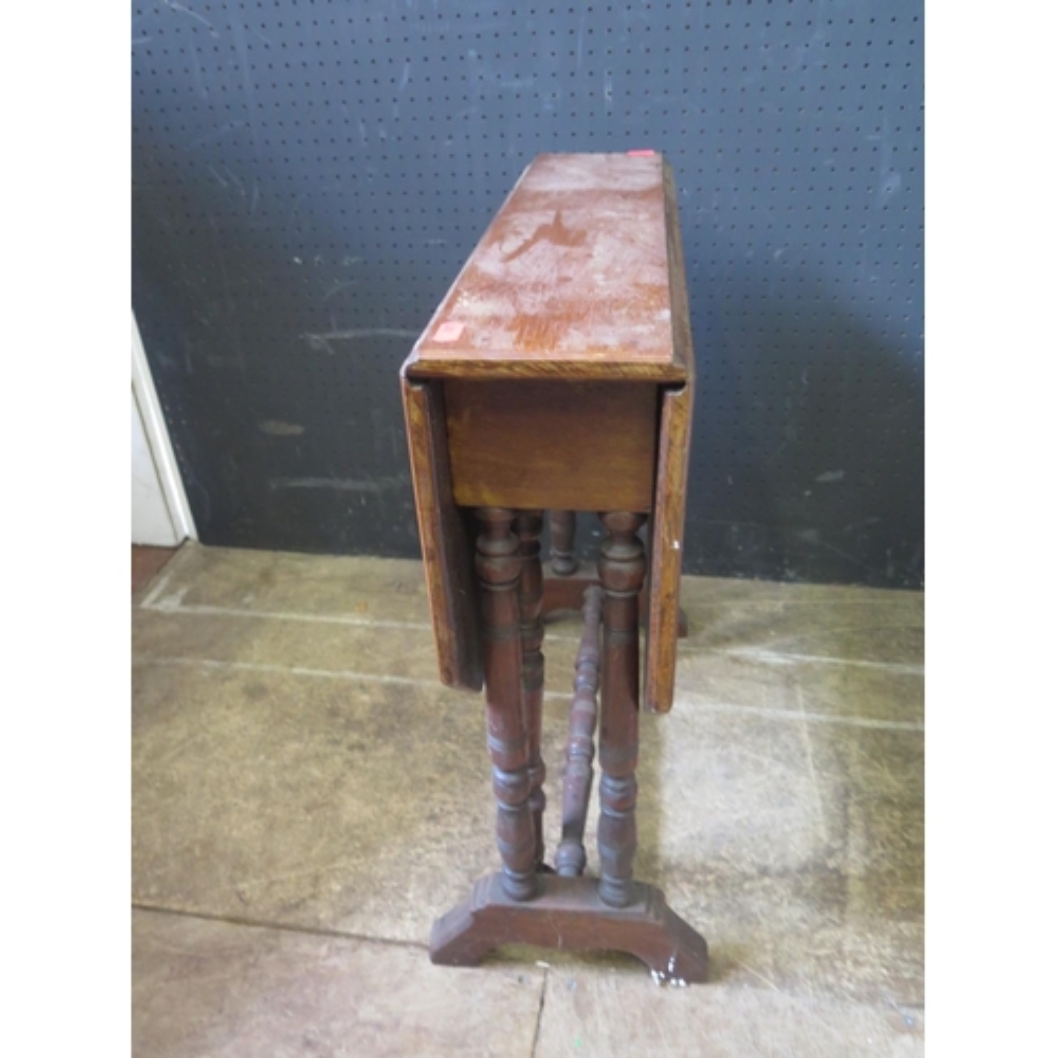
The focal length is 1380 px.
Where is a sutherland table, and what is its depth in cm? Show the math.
Pixel: (561, 445)
Edges: (561, 159), (561, 946)
Apparent span = 946 - 159 = 787 px
True span: about 67.2 cm
Depth = focal length * true span / apparent span = 1380 * 67.2 / 787 = 117.8 cm
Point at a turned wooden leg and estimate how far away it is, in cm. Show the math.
Pixel: (621, 703)
Edges: (616, 906), (625, 517)
Apparent span = sqrt((625 - 616)^2 + (906 - 517)^2) = 389 px
True span: about 36.1 cm
Depth = focal length * true span / apparent span = 1380 * 36.1 / 389 = 128.1 cm
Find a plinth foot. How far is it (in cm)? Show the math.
Pixel: (572, 927)
Edges: (441, 917), (703, 940)
Apparent span = sqrt((703 - 441)^2 + (940 - 917)^2) = 263 px
True span: about 26.9 cm
Depth = focal length * true span / apparent span = 1380 * 26.9 / 263 = 141.1 cm
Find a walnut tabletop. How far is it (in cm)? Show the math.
Pixel: (570, 280)
Edges: (411, 375), (673, 208)
Apparent span = sqrt((673 - 411)^2 + (375 - 208)^2) = 311 px
True span: about 26.2 cm
Depth = focal length * true span / apparent span = 1380 * 26.2 / 311 = 116.3 cm
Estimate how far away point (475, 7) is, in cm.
166.5
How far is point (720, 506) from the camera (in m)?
1.992
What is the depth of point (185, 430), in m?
2.099
